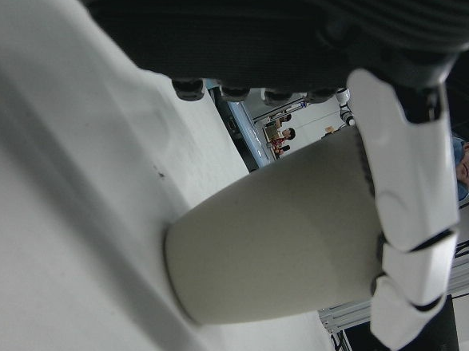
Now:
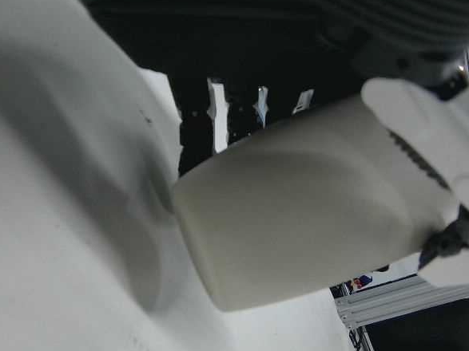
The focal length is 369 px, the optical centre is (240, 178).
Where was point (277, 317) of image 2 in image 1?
[275, 341]
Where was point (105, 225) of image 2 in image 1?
[144, 297]
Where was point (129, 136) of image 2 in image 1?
[150, 197]
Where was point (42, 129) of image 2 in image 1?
[91, 219]
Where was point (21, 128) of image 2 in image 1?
[77, 224]
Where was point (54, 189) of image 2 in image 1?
[106, 276]
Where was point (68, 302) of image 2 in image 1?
out of view
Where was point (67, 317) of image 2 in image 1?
out of view
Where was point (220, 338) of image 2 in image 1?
out of view
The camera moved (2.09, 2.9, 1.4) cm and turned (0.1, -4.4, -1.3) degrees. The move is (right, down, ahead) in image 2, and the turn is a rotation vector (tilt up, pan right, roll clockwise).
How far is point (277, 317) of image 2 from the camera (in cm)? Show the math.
Same point in image 1: (275, 341)
Lens distortion: small
Without the rotation = (275, 341) rotated by (-0.1, 4.4, 1.3) degrees = (300, 344)
Disparity in y = 344 - 317 = 27 px
Pixels from centre = 344 - 178 = 166 px
Depth = (focal length * move down - pixels from centre * move ahead) / disparity = (369 * 2.9 - 166 * 1.4) / 27 = (1070.1 - 232.4) / 27 = 837.7 / 27 = 31.0 cm
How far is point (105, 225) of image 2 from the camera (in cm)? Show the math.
Same point in image 1: (144, 297)
Lens distortion: small
Without the rotation = (144, 297) rotated by (-0.1, 4.4, 1.3) degrees = (171, 294)
Disparity in y = 294 - 225 = 69 px
Pixels from centre = 294 - 178 = 116 px
Depth = (focal length * move down - pixels from centre * move ahead) / disparity = (369 * 2.9 - 116 * 1.4) / 69 = (1070.1 - 162.4) / 69 = 907.7 / 69 = 13.2 cm
